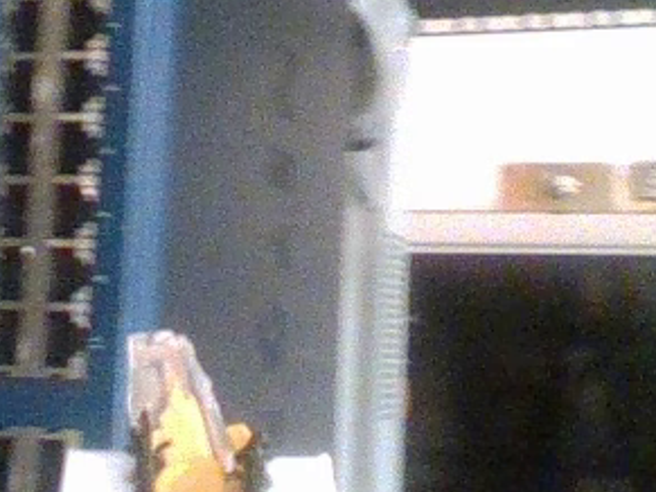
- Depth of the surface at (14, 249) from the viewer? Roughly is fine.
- approximately 0.3 metres
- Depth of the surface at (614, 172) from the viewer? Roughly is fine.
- approximately 2.0 metres
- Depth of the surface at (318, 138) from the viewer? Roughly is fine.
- approximately 0.5 metres
